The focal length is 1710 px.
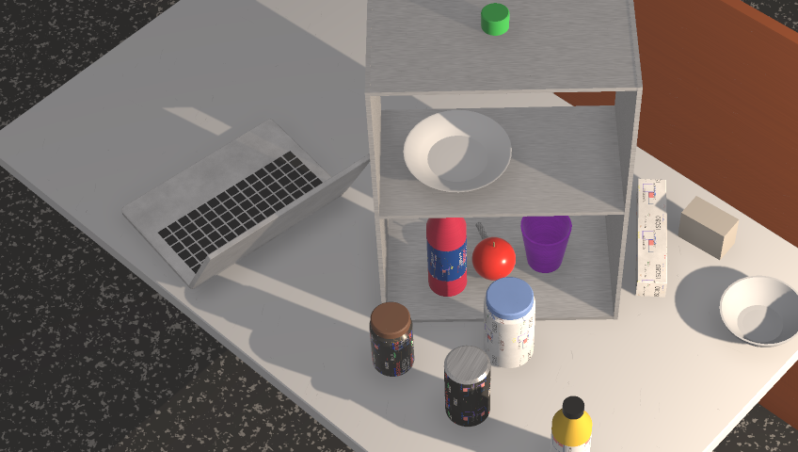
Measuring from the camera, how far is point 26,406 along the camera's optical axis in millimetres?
3407

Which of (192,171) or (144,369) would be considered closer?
(192,171)

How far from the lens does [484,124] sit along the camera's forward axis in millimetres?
2489

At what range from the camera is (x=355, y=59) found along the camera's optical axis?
296.4cm

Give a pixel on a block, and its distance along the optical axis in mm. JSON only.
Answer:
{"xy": [708, 228], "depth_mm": 2634}

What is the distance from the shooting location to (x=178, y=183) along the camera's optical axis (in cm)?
279.1

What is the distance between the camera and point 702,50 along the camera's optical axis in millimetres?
2804

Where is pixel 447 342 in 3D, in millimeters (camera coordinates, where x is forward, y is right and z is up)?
(2593, 73, -176)

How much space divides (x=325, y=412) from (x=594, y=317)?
43.5 centimetres

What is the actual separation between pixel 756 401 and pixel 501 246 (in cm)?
44.4

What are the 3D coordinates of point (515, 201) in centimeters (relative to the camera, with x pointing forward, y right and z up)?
(241.9, 16.4, 3.4)

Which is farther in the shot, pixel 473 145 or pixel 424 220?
pixel 424 220

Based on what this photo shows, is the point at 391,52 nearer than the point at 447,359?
Yes

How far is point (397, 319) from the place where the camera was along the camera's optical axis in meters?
2.483

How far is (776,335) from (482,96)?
0.660 metres

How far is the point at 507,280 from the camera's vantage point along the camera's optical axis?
248.7 centimetres

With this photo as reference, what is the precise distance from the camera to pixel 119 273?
3603 millimetres

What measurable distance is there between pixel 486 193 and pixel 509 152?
0.071 metres

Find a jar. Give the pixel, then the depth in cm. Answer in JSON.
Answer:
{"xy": [391, 339], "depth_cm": 248.1}
